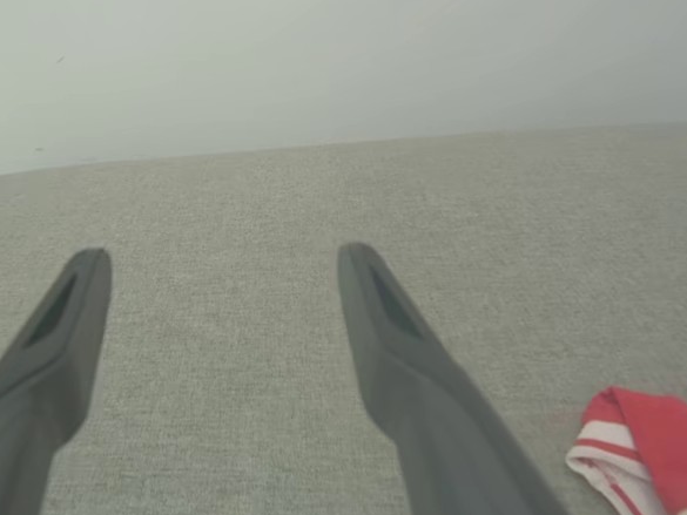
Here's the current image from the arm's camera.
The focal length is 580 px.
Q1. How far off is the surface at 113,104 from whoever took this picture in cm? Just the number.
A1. 65.9

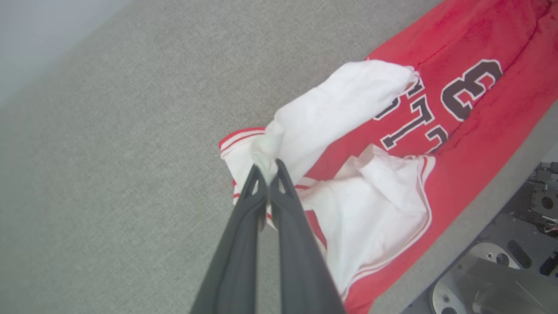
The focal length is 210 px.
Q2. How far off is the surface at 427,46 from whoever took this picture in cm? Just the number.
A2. 22.7

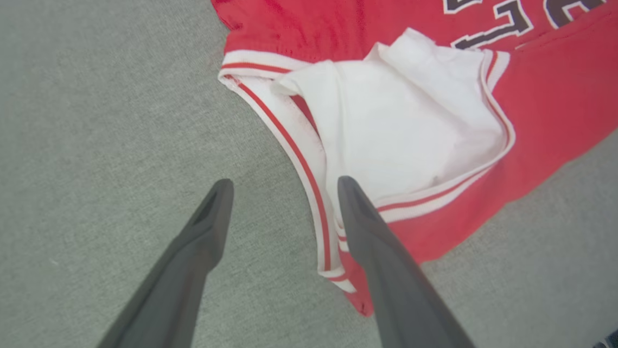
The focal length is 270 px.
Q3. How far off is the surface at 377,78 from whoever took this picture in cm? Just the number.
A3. 15.4

